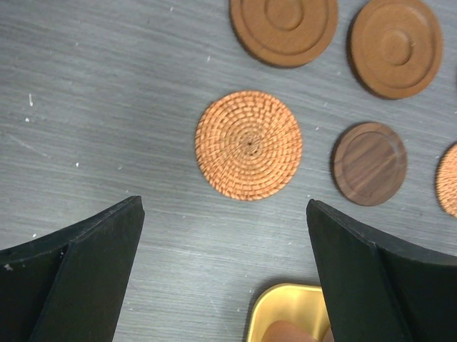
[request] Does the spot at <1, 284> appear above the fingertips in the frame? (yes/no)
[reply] No.
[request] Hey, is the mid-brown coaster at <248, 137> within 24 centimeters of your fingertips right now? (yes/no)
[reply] yes
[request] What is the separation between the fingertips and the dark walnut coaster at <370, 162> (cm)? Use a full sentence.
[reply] Measured from the fingertips, the dark walnut coaster at <370, 162> is 21.3 centimeters away.
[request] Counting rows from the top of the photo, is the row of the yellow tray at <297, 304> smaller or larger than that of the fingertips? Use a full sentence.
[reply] The row number is larger for the yellow tray at <297, 304>.
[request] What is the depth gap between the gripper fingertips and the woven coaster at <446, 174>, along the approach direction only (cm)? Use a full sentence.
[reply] Moving straight along its axis, the tool tip reaches the level of the woven coaster at <446, 174> after 11.7 centimeters.
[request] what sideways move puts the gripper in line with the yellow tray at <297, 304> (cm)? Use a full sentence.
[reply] To be in line with the yellow tray, the fingertips should slide 7.4 centimeters right.
